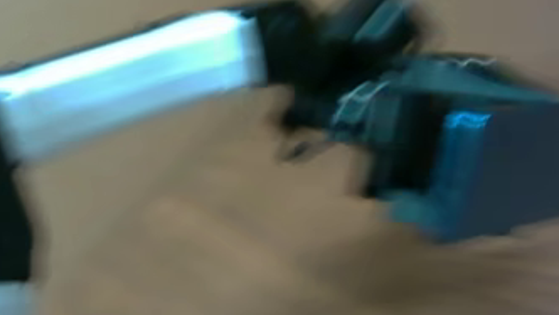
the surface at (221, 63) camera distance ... 378 mm
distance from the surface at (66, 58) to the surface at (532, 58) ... 599 mm
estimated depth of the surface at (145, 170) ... 1039 mm
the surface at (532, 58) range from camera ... 743 mm
